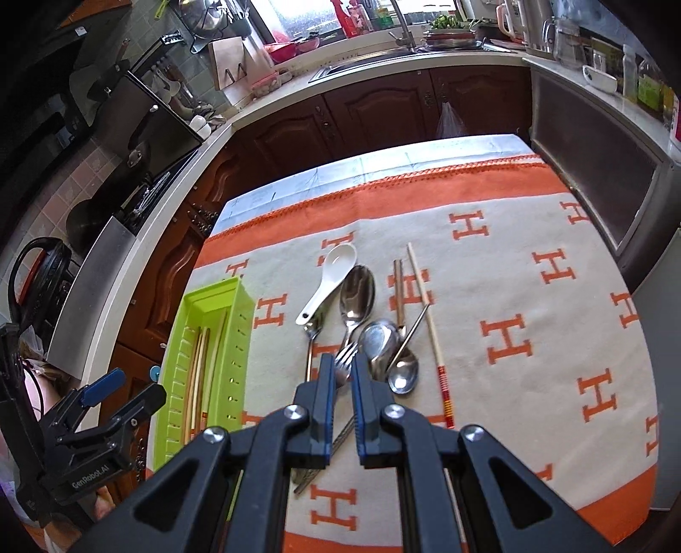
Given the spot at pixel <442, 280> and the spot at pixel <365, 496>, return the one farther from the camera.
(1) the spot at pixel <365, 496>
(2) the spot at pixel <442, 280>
2
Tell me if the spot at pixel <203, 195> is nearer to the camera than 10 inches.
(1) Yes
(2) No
2
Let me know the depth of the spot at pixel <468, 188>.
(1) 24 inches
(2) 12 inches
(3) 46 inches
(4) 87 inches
2
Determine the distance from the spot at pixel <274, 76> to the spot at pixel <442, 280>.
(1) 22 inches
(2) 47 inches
2
